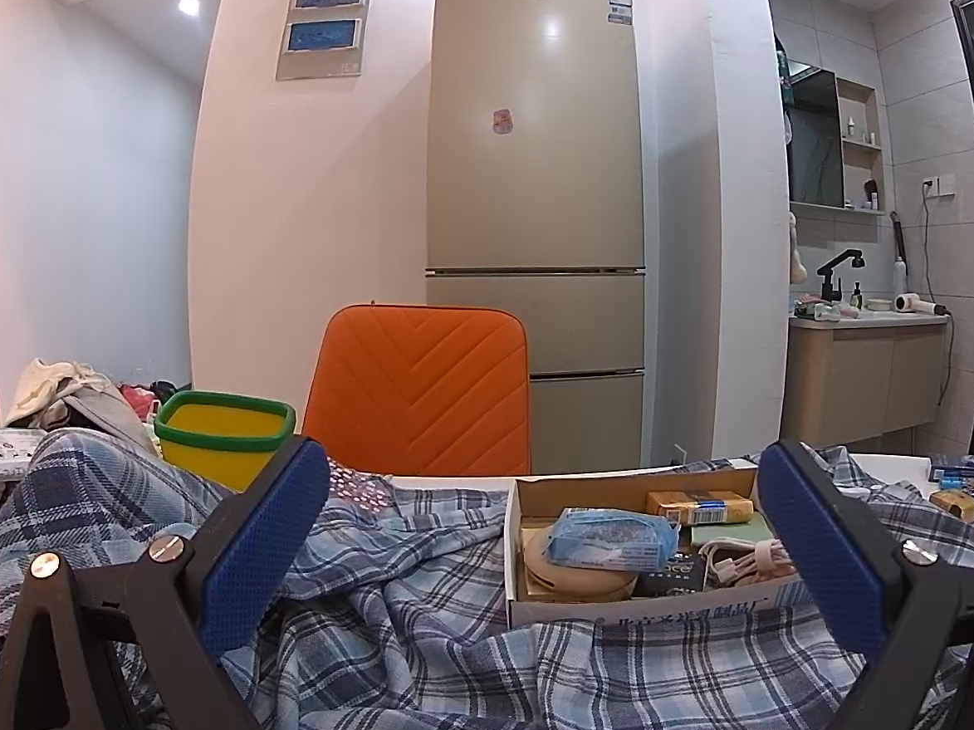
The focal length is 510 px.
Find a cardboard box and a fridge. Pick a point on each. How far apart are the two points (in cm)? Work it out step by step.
Cardboard box: at (539, 500), depth ~ 43.9 cm
Fridge: at (534, 140), depth ~ 117.5 cm
Gap across the image ~ 54.8 cm
Depth gap = 117.5 - 43.9 = 73.6 cm
Straight-line distance = sqrt(gap across the image**2 + depth gap**2) = sqrt(54.8**2 + 73.6**2) = 91.8 cm
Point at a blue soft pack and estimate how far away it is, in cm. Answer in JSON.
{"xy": [584, 537], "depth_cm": 29.5}
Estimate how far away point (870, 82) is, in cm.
190.5
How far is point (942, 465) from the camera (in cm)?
43.6
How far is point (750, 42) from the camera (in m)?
1.333
